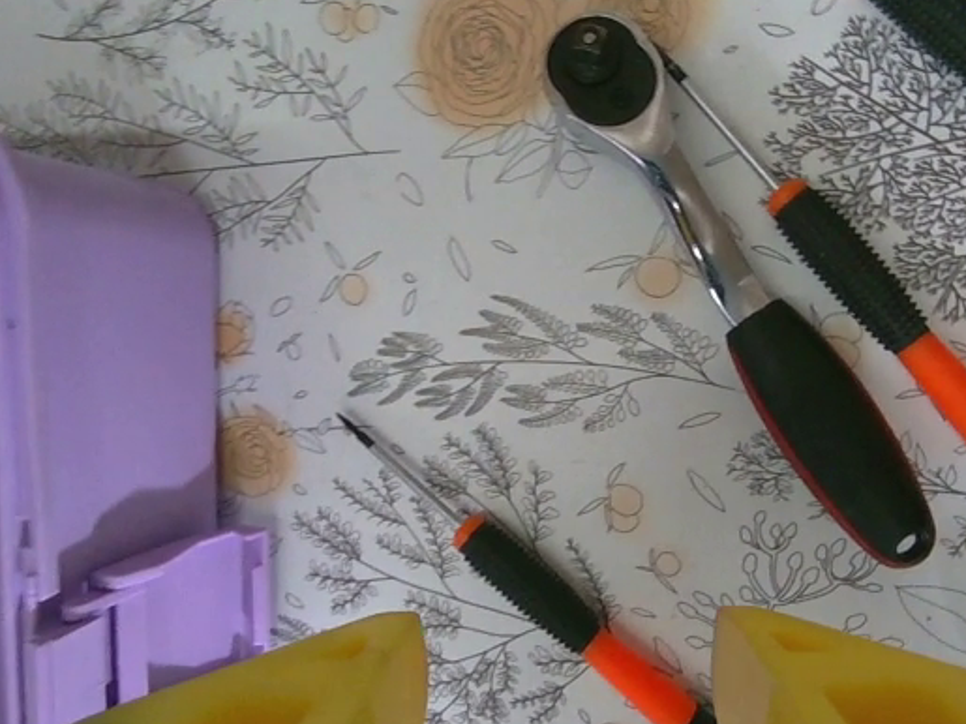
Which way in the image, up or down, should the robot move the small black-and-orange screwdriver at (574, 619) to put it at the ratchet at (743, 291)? up
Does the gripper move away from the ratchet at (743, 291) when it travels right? No.
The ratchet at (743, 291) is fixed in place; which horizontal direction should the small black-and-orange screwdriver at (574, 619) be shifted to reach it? right
